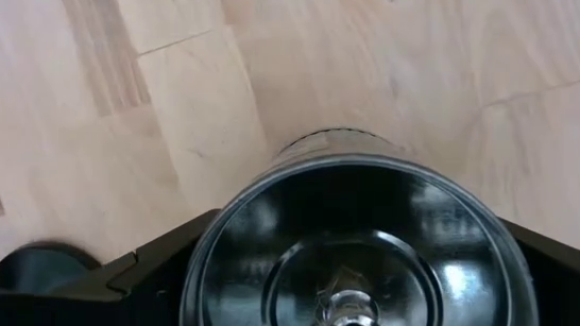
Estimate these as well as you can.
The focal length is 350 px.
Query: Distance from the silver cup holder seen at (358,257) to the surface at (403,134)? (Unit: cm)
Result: 9.4
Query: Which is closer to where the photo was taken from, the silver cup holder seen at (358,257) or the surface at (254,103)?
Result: silver cup holder seen at (358,257)
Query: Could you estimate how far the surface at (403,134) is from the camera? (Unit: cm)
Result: 15.2
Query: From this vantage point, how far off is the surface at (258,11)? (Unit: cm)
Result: 15.2
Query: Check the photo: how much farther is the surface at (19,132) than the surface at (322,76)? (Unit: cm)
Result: 2.4
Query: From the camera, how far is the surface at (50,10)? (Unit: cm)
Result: 16.5
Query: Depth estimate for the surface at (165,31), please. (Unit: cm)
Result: 16.0
